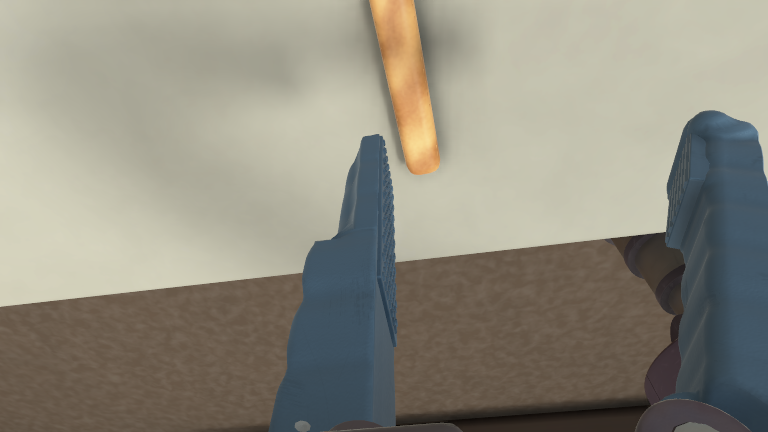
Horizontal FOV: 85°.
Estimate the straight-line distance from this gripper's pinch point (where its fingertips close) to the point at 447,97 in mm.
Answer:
122

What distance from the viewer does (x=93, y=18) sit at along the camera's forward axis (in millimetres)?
269

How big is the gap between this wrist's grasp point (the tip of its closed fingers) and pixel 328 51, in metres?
0.123

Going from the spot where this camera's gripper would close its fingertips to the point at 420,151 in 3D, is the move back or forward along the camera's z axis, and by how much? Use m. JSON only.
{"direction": "forward", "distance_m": 0.102}

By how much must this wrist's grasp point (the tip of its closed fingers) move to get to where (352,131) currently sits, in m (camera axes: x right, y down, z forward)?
(-0.026, -0.039, 0.114)

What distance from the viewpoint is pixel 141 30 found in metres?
0.273

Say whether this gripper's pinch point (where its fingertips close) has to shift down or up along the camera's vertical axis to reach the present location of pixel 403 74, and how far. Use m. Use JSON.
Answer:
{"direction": "up", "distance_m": 0.067}

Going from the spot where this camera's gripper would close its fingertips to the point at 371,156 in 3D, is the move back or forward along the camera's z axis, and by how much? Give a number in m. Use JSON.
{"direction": "back", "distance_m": 0.027}

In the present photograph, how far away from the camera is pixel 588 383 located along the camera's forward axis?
1981 mm

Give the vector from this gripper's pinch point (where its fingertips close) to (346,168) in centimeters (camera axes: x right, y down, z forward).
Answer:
(-3.3, -1.4, 13.4)

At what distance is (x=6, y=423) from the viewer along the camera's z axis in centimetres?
222.6

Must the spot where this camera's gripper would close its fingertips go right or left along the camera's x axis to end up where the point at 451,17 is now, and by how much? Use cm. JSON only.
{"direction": "right", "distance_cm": 4.0}

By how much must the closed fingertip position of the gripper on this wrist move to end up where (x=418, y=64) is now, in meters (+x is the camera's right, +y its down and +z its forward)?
(0.019, -0.072, 0.066)

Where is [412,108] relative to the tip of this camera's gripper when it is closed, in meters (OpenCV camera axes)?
(0.016, -0.048, 0.082)

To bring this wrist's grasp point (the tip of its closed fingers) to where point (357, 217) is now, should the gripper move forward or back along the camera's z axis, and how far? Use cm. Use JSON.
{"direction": "back", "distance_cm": 5.9}

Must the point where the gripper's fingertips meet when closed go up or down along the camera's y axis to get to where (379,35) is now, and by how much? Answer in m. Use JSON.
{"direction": "up", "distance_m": 0.087}

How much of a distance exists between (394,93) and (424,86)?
0.79 inches

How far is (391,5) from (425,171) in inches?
4.58

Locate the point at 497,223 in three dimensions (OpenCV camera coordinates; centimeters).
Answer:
(9.9, 0.7, 37.0)

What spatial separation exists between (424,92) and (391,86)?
22 millimetres
